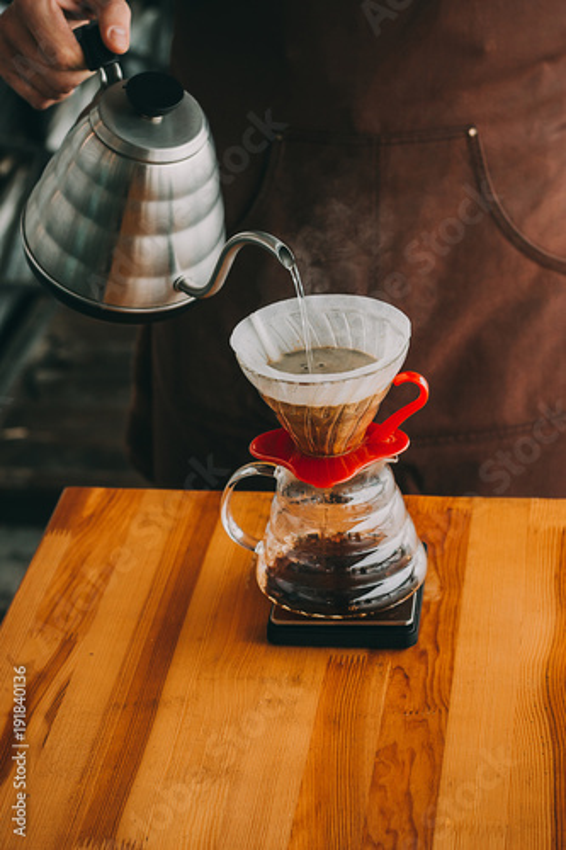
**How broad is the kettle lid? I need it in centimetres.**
8.1 centimeters

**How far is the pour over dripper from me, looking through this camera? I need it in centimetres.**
111.8 centimeters

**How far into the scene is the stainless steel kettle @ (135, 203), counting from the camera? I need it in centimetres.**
117.0 centimeters

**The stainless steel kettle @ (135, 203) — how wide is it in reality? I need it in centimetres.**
17.6 centimeters

